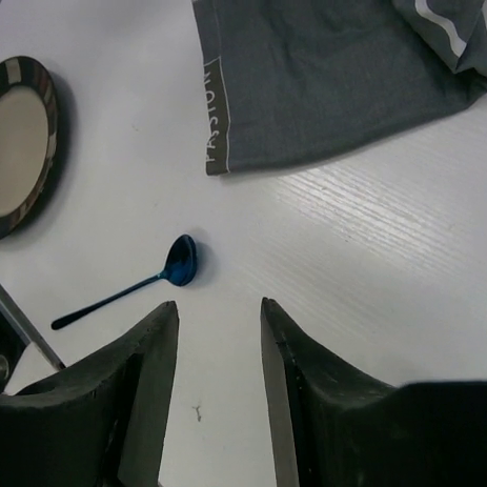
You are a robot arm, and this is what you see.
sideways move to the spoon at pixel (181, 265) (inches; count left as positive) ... 1.4
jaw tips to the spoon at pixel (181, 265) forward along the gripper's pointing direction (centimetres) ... 12.9
